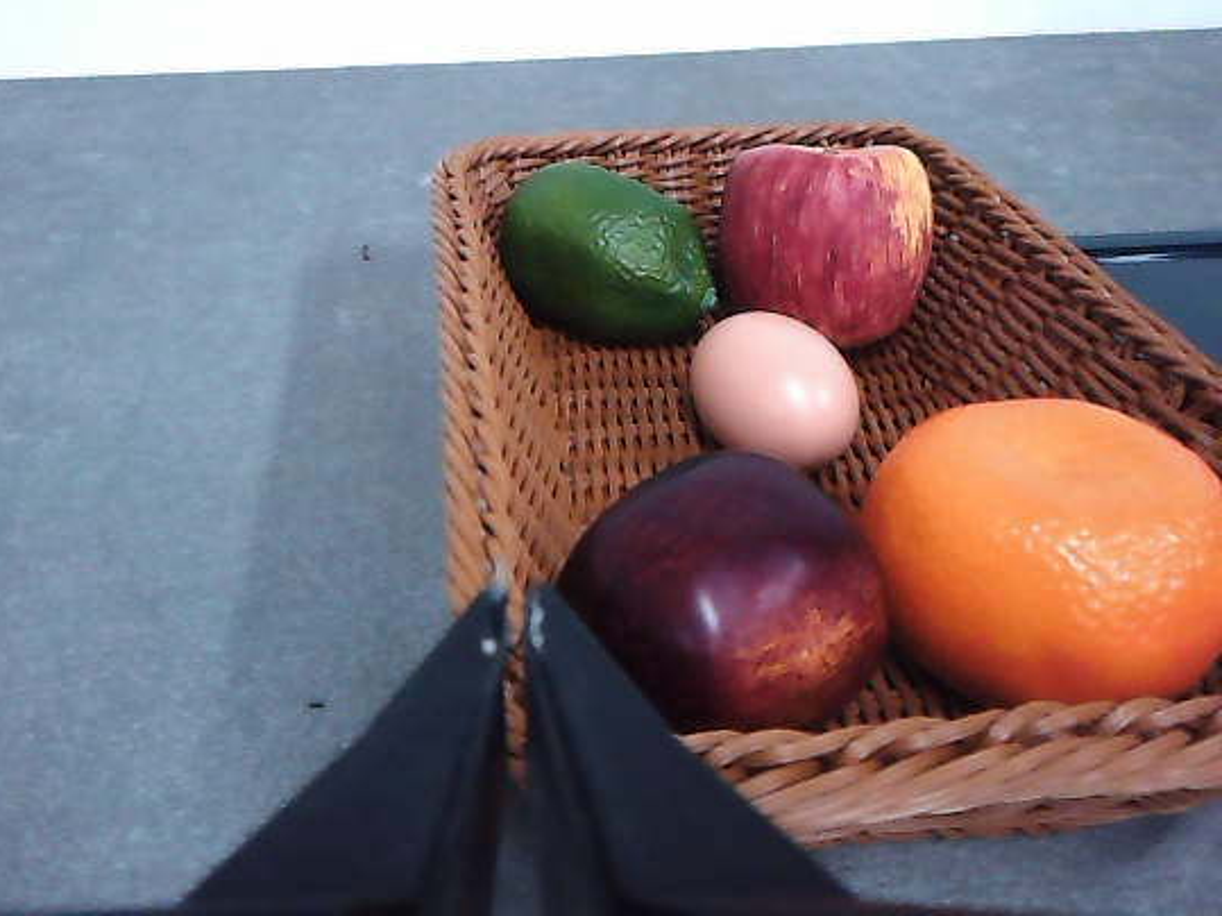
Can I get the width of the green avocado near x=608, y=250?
The true width of the green avocado near x=608, y=250 is 0.058 metres.
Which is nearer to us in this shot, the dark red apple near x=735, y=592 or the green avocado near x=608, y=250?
Of the green avocado near x=608, y=250 and the dark red apple near x=735, y=592, the one nearer the lens is the dark red apple.
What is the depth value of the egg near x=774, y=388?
The picture puts the egg near x=774, y=388 at a depth of 0.288 metres.
